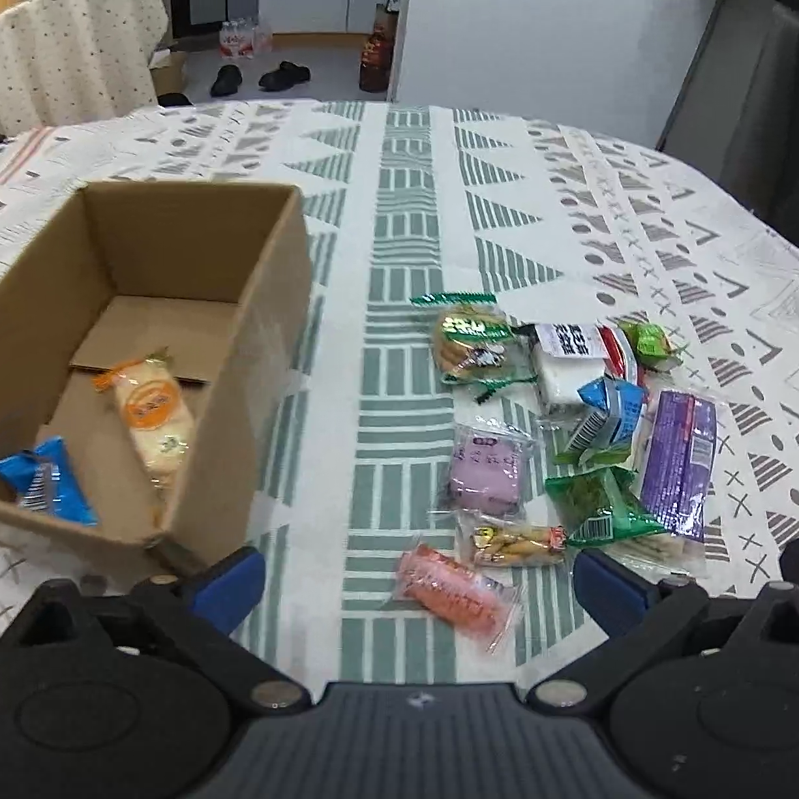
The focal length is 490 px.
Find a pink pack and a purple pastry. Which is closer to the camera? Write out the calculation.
Pink pack: at (456, 594), depth ≈ 20.9 cm
Purple pastry: at (487, 470), depth ≈ 23.7 cm
Comparison: 20.9 < 23.7
Answer: pink pack
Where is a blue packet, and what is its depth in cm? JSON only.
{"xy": [44, 482], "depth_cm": 18.8}
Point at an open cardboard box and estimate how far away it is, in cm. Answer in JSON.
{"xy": [270, 313], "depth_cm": 20.9}
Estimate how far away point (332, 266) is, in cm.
33.9
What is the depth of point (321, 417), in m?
0.268
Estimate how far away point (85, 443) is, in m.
0.230
